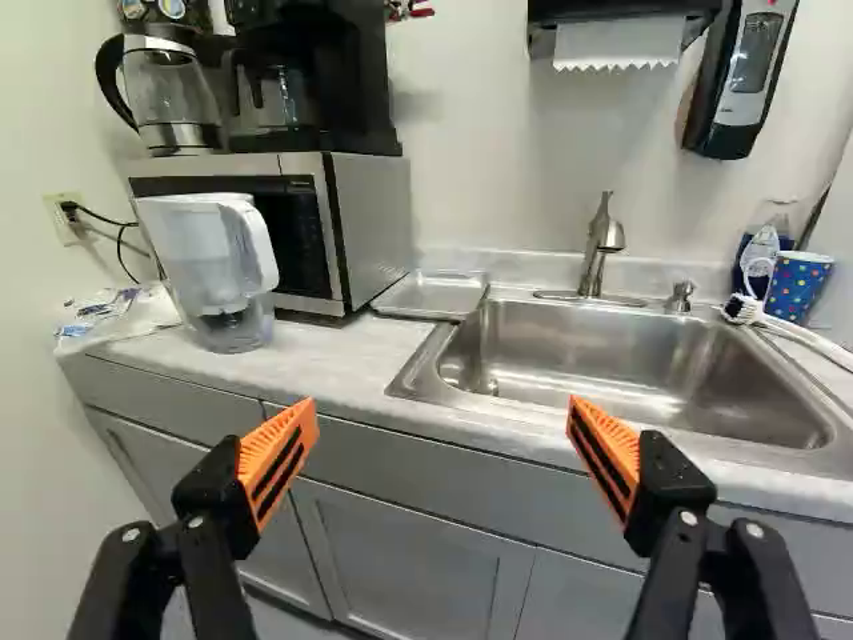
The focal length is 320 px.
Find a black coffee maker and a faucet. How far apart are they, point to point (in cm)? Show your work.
Black coffee maker: pixel (313, 79), depth ~ 62.0 cm
Faucet: pixel (599, 246), depth ~ 54.4 cm
Difference across the image ~ 63.1 cm
Depth difference = 62.0 - 54.4 = 7.6 cm
Straight-line distance = sqrt(difference across the image**2 + depth difference**2) = sqrt(63.1**2 + 7.6**2) = 63.6 cm
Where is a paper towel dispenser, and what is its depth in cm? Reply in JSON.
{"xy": [620, 42], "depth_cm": 50.8}
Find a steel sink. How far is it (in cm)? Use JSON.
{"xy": [628, 362], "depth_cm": 73.9}
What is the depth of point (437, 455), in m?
0.433
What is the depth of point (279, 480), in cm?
14.2
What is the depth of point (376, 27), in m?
0.611
